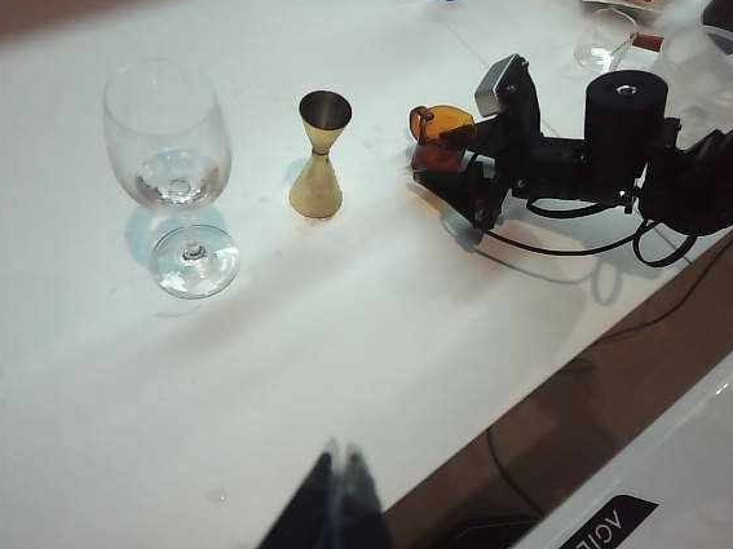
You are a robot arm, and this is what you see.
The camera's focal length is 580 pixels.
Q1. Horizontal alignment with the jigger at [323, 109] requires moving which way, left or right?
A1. Left.

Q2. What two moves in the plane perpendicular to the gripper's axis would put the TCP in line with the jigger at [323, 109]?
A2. Left 5.4 cm, down 6.0 cm.

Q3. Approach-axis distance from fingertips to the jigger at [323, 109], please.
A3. 40.9 cm.

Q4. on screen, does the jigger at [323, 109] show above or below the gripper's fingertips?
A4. Above.

